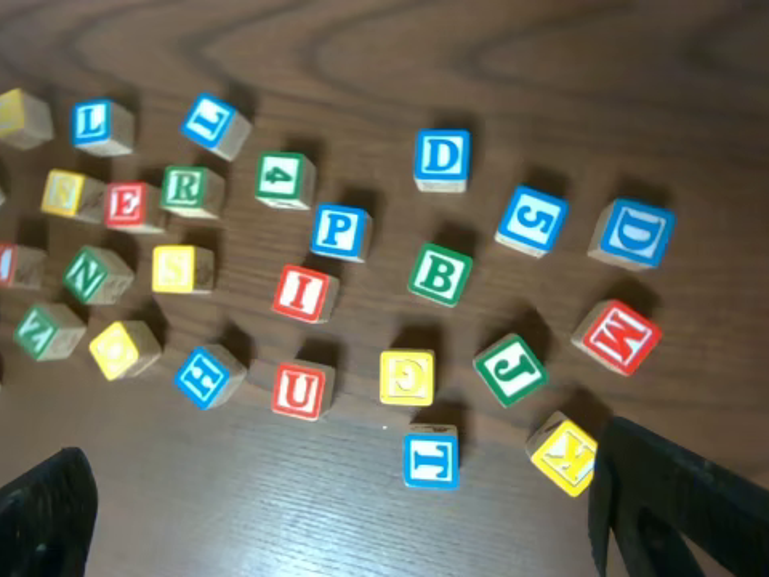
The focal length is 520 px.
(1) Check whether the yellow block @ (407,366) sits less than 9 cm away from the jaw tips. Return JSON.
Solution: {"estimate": false}
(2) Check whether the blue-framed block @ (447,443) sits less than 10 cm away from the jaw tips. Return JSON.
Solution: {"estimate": false}
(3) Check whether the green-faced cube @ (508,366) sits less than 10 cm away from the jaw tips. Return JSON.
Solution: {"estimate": false}
